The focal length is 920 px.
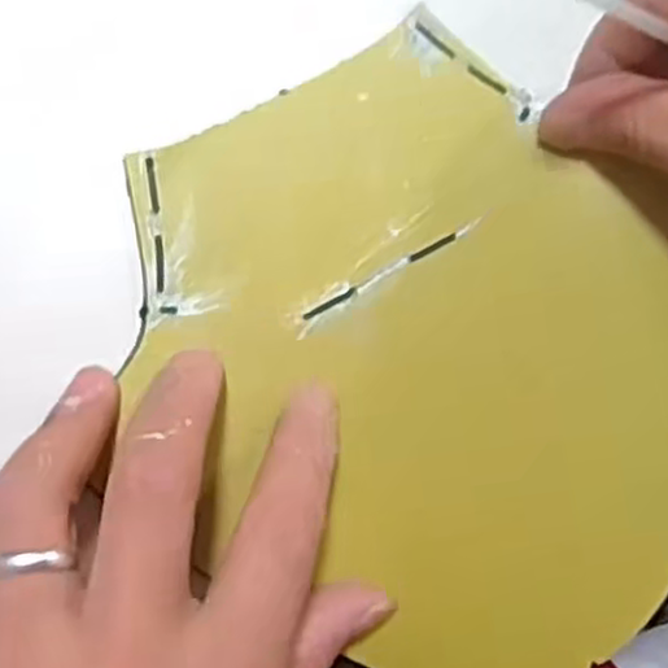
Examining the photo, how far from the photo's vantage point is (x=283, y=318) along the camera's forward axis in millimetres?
251

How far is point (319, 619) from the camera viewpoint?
23.3cm

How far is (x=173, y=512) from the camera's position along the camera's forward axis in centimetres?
20.4

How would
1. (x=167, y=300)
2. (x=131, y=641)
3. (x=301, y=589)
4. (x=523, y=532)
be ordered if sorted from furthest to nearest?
(x=523, y=532) → (x=167, y=300) → (x=301, y=589) → (x=131, y=641)

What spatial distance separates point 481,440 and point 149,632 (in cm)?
12.1

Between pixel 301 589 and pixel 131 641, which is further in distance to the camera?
pixel 301 589

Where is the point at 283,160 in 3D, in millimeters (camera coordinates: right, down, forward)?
(-14, -48, 255)

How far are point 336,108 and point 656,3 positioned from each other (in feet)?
0.29

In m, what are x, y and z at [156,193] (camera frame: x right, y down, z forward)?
(-0.047, -0.038, 0.249)

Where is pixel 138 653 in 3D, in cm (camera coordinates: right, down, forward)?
(-3.9, 6.4, 19.1)

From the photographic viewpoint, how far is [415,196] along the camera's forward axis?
0.26m

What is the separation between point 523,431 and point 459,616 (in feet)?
0.19

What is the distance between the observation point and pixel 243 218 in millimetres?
252

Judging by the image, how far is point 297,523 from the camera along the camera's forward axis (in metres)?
0.22

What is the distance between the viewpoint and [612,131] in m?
0.24

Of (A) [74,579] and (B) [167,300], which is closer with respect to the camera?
(A) [74,579]

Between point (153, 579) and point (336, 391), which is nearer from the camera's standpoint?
point (153, 579)

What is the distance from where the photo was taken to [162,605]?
0.20m

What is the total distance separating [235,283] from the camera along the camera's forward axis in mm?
250

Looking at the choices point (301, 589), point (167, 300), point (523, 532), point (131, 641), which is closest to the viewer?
point (131, 641)

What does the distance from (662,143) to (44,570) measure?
176 millimetres

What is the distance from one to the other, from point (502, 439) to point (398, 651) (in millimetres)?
68
